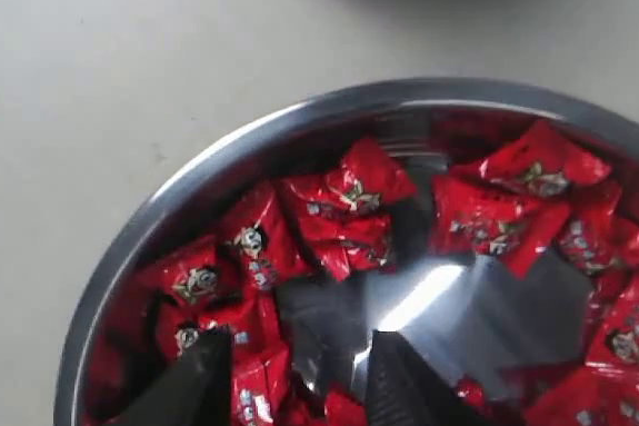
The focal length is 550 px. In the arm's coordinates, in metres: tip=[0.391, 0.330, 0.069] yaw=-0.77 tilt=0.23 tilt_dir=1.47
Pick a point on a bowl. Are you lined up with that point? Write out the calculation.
Bowl: at (492, 320)
Where the gripper would land: (330, 277)
Offset right in the image ≈ 0.058 m
Offset up in the image ≈ -0.016 m
Image right, in the arm's axes = (cos(yaw), sin(yaw)) = (cos(-0.77), sin(-0.77)) = (0.718, -0.696)
Image up, in the arm's axes = (-sin(yaw), cos(yaw)) = (0.696, 0.718)
Move = offset right × image right + offset up × image up = 0.058 × (0.718, -0.696) + (-0.016) × (0.696, 0.718) = (0.031, -0.052) m
New position = tip + move = (0.391, 0.330) + (0.031, -0.052) = (0.422, 0.278) m
Distance to move = √(0.031² + (-0.052)²) = 0.061 m
Lined up (within 0.02 m)? 0.061 ≥ 0.02, so no
